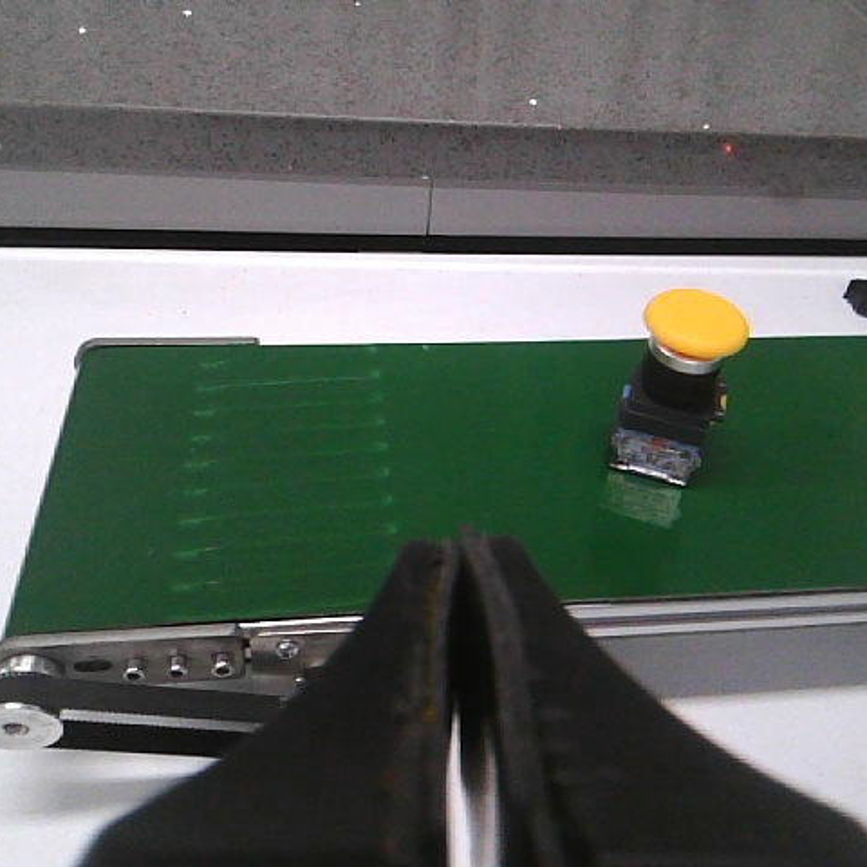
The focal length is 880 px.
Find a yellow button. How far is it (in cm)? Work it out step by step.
Location: (694, 324)
Endpoints: (648, 307), (747, 341)
Size in the image = sqrt((747 - 648)^2 + (341 - 307)^2) = 105 px
Real size ≈ 3.7 cm
Distance from the camera = focal length * real size / size in the image = 880 * 3.7 / 105 = 31.0 cm
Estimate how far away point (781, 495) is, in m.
0.367
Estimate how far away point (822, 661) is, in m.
0.389
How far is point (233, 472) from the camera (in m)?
0.353
